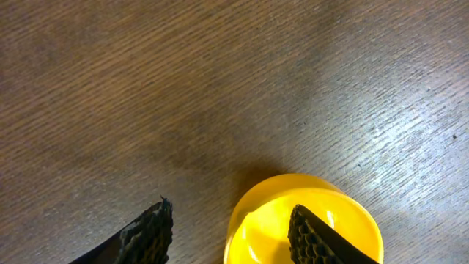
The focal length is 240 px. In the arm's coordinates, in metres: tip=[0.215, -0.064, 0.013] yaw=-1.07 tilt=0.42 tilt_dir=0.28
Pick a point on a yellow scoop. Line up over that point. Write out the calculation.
Yellow scoop: at (258, 244)
Going straight down, the gripper lands at: (227, 195)
Offset right in the image ~ 0.015 m
Offset up in the image ~ -0.024 m
Image right, in the arm's axes = (cos(yaw), sin(yaw)) = (cos(-1.07), sin(-1.07)) = (0.480, -0.877)
Image up, in the arm's axes = (-sin(yaw), cos(yaw)) = (0.877, 0.480)
Move = offset right * image right + offset up * image up = 0.015 * (0.480, -0.877) + (-0.024) * (0.877, 0.480) = (-0.014, -0.025) m
Target = tip + move = (0.215, -0.064) + (-0.014, -0.025) = (0.201, -0.089) m
Length of the move = sqrt((-0.014)**2 + (-0.025)**2) = 0.029 m
Lined up already (within 0.02 m)? 0.029 >= 0.02, so no
